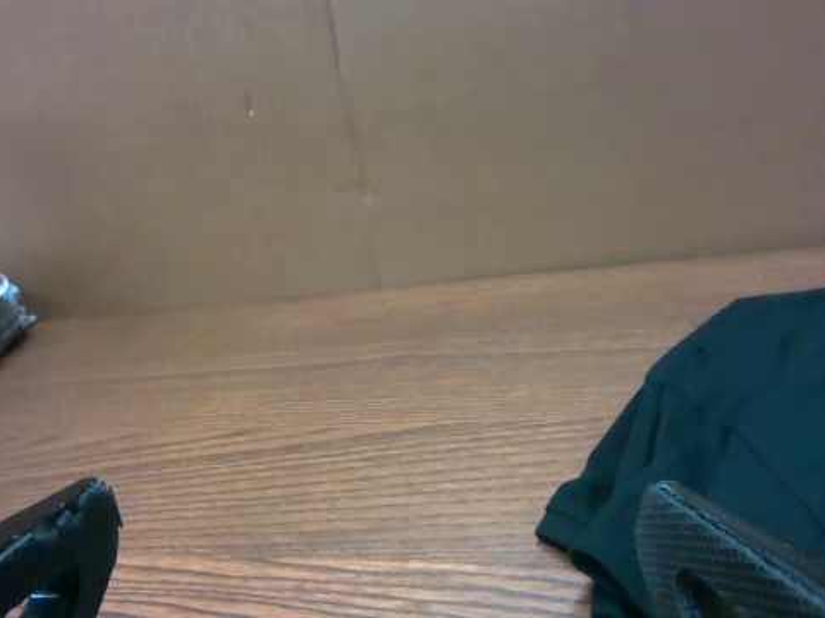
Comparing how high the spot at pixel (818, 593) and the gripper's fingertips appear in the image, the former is lower.
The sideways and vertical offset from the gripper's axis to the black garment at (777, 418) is 23 cm right and 12 cm down.
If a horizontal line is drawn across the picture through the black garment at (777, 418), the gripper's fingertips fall below it.
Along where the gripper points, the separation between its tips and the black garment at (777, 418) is 19 cm.
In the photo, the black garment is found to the right of the gripper.
